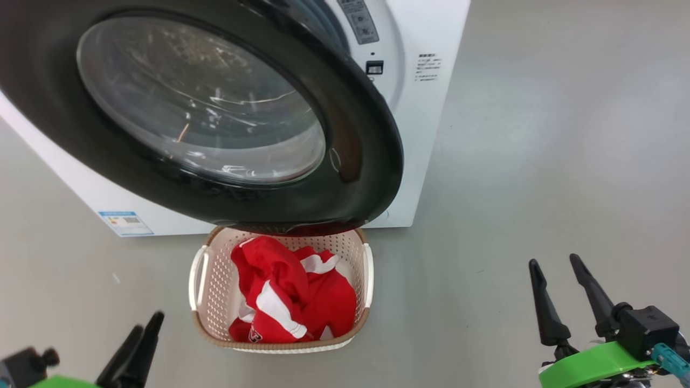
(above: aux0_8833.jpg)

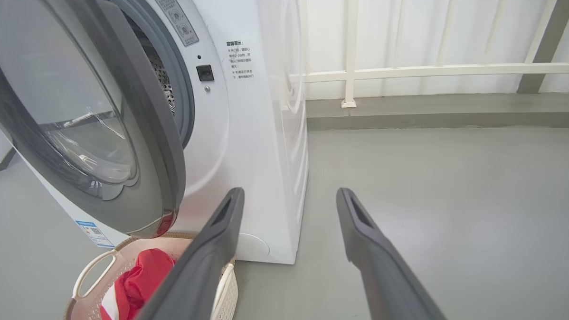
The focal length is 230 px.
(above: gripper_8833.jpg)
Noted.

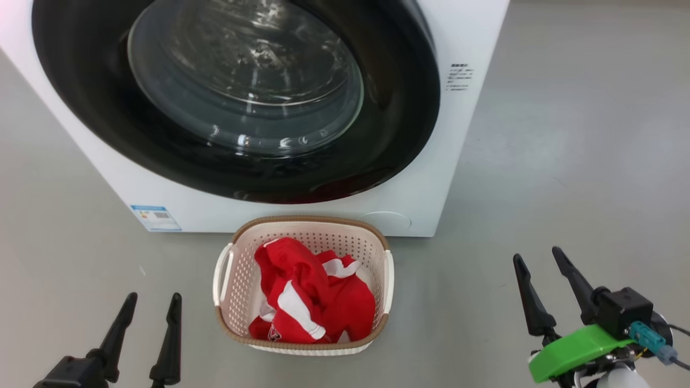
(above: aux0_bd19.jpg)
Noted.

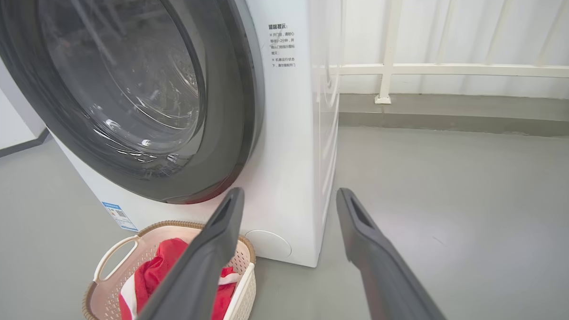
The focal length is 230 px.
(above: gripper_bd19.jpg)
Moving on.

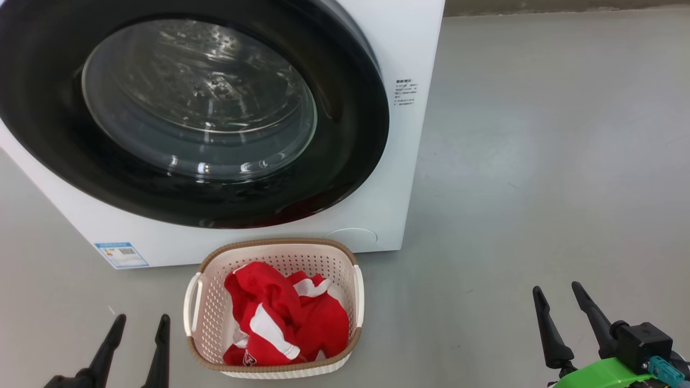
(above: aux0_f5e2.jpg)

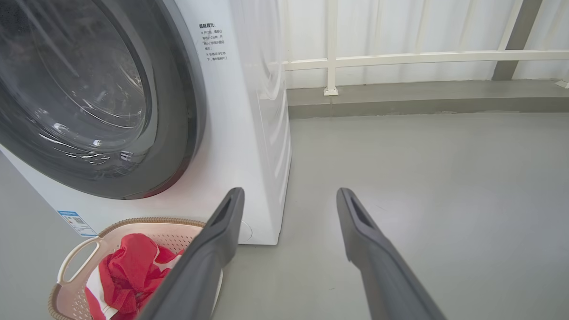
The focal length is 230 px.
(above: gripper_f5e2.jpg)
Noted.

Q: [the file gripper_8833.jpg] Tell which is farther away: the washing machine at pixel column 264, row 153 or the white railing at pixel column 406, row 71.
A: The white railing.
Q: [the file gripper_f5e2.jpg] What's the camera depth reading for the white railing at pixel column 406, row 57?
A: Around 1134 millimetres.
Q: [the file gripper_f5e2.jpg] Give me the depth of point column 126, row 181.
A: Around 451 millimetres.
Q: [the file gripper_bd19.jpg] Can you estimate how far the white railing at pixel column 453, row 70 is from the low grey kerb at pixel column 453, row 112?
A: Around 185 millimetres.
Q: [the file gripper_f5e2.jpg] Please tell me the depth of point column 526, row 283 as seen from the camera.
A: Around 456 millimetres.
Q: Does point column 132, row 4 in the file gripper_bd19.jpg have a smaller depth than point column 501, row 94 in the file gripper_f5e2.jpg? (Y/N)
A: Y.
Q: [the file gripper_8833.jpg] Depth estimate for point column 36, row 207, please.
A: Around 900 millimetres.
